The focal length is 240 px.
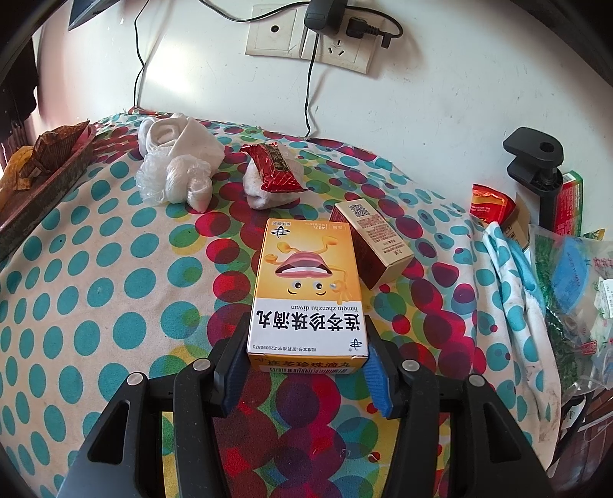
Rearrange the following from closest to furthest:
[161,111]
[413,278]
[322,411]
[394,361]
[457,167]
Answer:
[394,361], [322,411], [413,278], [457,167], [161,111]

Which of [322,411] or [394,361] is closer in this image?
[394,361]

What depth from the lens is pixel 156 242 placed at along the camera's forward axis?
150 mm

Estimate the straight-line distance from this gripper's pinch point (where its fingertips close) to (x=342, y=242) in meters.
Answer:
0.050

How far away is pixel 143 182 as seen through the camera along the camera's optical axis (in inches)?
5.98

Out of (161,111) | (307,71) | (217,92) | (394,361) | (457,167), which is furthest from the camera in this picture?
(161,111)

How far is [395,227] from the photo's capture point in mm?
210

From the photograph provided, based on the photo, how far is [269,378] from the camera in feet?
0.361

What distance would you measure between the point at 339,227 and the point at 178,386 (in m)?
0.115

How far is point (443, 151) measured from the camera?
24.5 centimetres

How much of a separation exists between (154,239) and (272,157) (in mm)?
108

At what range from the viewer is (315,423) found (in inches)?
3.83

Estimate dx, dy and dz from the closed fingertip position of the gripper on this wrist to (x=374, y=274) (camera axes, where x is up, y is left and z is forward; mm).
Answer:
(27, -43, 19)

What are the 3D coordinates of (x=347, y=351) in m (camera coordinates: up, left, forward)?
(-0.038, -0.017, 0.091)

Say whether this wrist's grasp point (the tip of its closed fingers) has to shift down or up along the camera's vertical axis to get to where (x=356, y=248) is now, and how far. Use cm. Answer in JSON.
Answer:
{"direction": "up", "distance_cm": 4.4}

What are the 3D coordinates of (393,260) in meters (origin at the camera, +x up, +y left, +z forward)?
(0.000, -0.054, 0.140)

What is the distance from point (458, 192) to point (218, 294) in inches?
12.78

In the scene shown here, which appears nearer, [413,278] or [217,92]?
[413,278]

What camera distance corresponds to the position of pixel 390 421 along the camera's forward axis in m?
0.101

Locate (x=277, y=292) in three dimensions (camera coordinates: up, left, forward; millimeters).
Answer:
(-15, 13, 108)

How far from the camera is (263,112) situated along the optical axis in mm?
293

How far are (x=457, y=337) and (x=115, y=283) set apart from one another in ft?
0.792

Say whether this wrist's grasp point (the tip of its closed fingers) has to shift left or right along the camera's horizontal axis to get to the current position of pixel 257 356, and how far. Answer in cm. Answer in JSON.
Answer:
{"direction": "left", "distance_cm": 2.1}

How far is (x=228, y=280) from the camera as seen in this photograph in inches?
5.64

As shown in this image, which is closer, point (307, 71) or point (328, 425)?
point (328, 425)

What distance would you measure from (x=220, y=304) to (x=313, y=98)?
0.914 ft

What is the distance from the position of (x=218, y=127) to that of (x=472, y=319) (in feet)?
1.274
